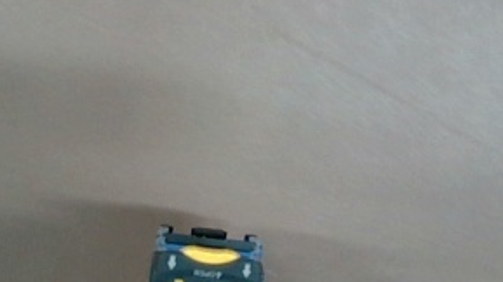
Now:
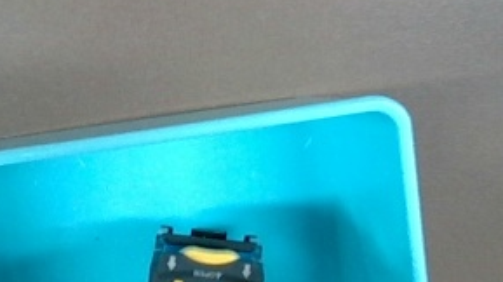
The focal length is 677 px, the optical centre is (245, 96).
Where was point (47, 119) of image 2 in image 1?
out of view
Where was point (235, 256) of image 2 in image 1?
moved
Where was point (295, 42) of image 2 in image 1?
out of view
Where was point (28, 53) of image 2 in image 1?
out of view
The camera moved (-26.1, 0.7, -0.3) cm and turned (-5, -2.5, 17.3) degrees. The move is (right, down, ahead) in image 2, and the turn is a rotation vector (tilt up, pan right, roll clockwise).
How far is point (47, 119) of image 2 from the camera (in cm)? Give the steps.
Match in image 1: out of view, so can't triangulate
Depth ≈ 21.6 cm
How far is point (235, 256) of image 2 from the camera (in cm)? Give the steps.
Match in image 1: it moved, so can't triangulate
Depth ≈ 16.7 cm
